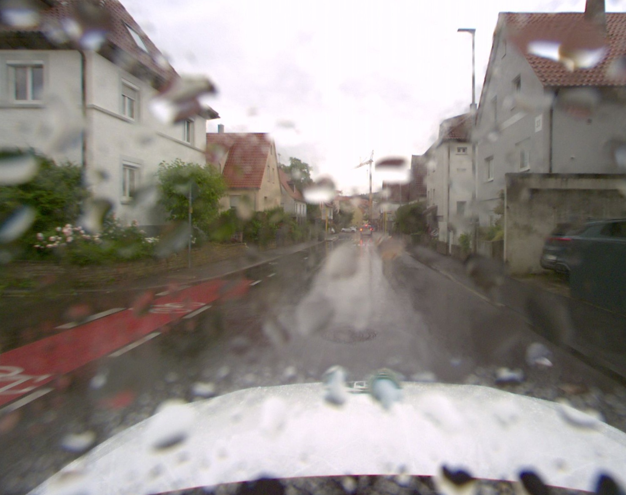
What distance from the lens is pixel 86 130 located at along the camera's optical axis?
13.4 m

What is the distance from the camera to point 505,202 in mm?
10996

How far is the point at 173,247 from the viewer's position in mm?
15862

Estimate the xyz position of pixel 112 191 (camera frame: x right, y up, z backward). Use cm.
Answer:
(-665, 189, -1452)

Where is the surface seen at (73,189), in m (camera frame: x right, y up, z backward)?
(-6.43, 1.58, -11.89)

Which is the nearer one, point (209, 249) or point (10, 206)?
point (10, 206)

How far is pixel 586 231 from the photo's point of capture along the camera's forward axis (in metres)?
8.48

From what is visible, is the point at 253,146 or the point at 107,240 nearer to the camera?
the point at 107,240

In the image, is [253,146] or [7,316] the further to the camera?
[253,146]

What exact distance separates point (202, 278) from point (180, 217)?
484 cm

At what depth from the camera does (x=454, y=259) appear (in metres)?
16.8

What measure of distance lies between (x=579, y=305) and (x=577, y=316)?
961 mm

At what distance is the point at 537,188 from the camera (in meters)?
10.1

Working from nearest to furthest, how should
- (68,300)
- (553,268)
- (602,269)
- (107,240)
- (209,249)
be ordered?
(602,269), (553,268), (68,300), (107,240), (209,249)

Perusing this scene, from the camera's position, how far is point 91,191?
13519 millimetres

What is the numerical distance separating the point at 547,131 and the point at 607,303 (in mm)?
8952

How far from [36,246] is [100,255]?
214 cm

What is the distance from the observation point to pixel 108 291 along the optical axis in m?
10.5

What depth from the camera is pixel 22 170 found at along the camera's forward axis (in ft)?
38.0

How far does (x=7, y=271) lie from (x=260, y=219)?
54.3 ft

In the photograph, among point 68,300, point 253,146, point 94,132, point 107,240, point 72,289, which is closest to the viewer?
point 72,289

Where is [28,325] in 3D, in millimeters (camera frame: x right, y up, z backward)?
(-7020, -1879, -11213)

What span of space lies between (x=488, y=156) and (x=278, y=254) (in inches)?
501
